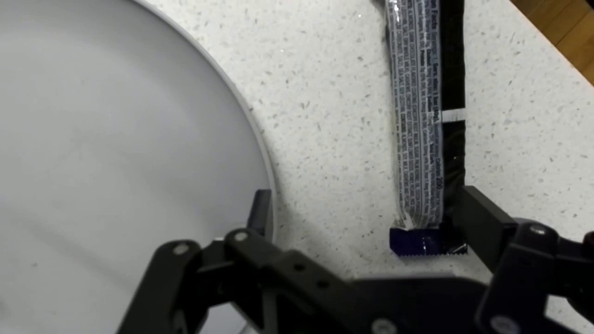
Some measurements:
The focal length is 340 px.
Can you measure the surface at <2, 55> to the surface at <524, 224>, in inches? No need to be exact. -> 10
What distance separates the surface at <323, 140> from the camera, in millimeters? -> 197
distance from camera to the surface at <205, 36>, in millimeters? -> 184
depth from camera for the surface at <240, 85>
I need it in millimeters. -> 190
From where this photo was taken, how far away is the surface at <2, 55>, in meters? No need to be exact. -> 0.18
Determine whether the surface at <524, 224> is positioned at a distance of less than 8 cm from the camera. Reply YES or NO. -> NO.
